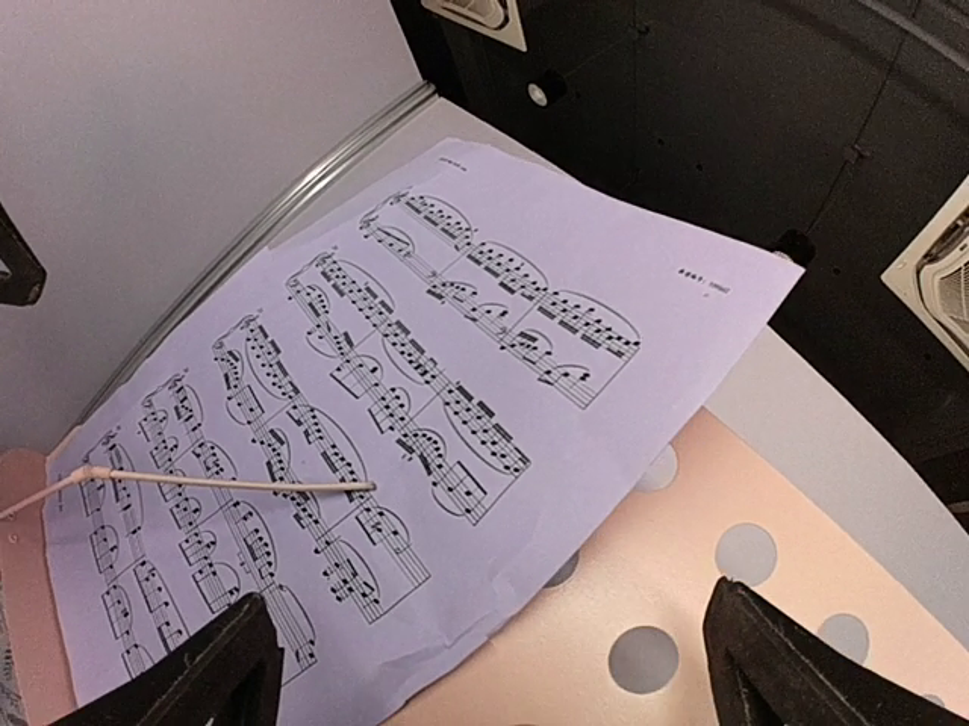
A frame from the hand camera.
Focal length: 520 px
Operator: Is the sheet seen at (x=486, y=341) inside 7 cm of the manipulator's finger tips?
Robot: no
